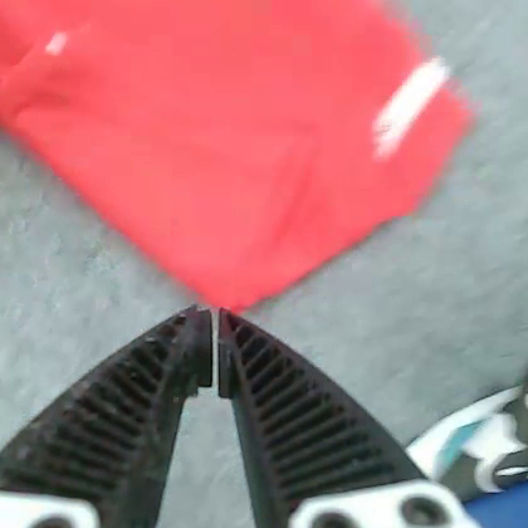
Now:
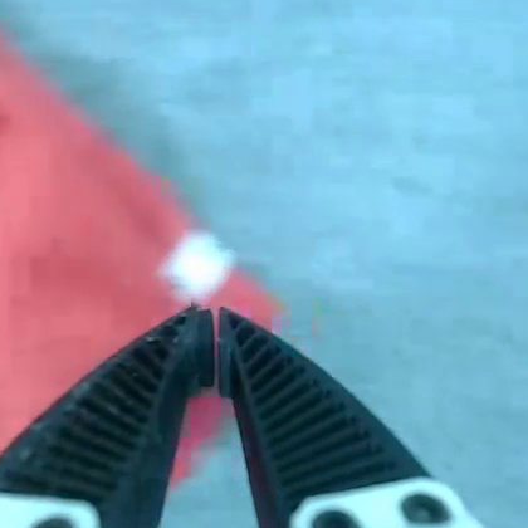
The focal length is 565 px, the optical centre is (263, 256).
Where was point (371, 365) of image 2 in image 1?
[508, 181]
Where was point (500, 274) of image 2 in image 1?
out of view
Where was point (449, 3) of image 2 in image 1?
out of view
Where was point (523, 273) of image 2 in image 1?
out of view
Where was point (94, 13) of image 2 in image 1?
out of view
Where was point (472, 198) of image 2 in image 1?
out of view
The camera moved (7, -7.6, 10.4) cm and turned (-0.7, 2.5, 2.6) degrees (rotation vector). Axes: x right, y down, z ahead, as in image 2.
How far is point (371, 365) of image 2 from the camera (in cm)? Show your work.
In image 1: (508, 181)
Lens distortion: small
With the camera's turn undone = (508, 181) rotated by (0.7, -2.5, -2.6) degrees = (476, 165)
Shift in y = 165 - 365 = -200 px
Pixels from centre = 165 - 256 = -91 px
Depth = (focal length × move down - pixels from centre × move ahead) / shift = (565 × (-7.6) - (-91) × 10.4) / (-200) = (-4294 - (-946.4)) / (-200) = -3347.6 / (-200) = 16.7 cm
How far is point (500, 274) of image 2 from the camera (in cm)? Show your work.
In image 1: out of view, so can't triangulate
Depth by eye ≈ 17.1 cm
